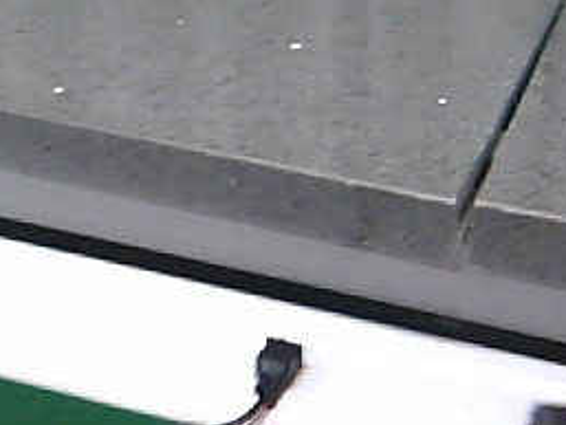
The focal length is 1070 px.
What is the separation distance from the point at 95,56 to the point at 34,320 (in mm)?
168

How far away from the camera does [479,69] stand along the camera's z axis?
2.152 feet

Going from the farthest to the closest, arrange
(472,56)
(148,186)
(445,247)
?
(472,56), (148,186), (445,247)

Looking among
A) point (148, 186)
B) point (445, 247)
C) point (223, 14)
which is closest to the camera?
point (445, 247)

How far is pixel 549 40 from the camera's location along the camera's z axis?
2.274 feet

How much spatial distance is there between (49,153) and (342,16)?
223 mm

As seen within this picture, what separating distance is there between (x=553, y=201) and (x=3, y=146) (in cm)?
31.1

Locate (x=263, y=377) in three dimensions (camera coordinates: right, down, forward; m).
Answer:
(-0.010, 0.083, 0.546)

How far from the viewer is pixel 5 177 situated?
2.149 ft

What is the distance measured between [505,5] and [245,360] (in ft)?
1.085

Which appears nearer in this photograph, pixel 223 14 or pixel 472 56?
pixel 472 56

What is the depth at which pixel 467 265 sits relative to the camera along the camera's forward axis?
1.814ft

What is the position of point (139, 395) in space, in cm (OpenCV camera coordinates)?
(-7.1, 9.2, 55.3)

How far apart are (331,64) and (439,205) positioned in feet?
0.534

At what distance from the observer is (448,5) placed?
2.434 feet

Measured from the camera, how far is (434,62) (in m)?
0.664

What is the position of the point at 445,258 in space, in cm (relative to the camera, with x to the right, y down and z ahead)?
(8.4, 2.4, 54.9)

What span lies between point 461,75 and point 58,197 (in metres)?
0.251

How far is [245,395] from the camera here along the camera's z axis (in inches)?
21.67

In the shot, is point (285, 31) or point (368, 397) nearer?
point (368, 397)

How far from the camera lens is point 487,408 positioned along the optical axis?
0.538m

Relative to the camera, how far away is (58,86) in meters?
0.635

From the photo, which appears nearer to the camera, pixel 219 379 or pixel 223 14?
pixel 219 379
